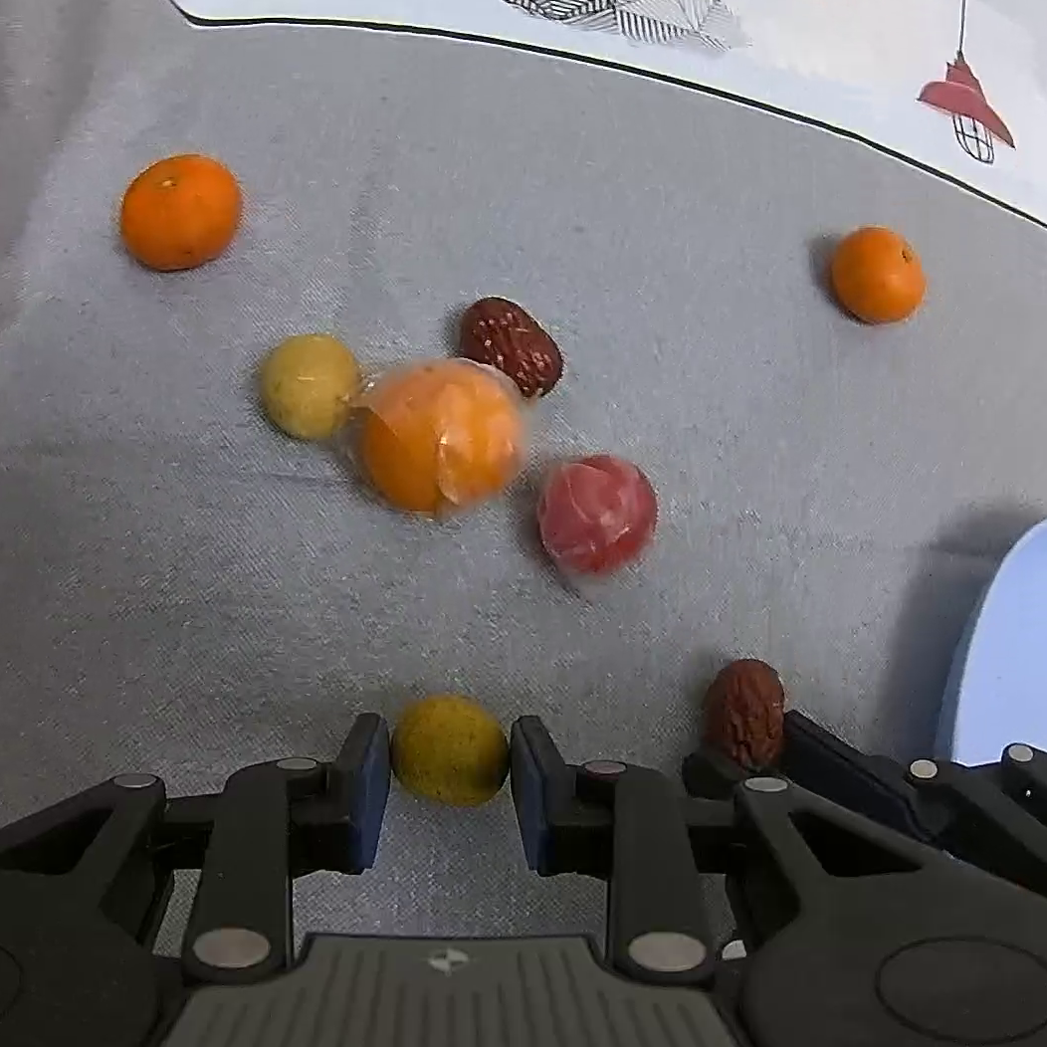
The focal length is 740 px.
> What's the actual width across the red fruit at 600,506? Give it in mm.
31 millimetres
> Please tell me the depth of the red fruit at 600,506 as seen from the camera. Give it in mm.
180 millimetres
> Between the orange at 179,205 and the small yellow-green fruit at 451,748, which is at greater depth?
The orange
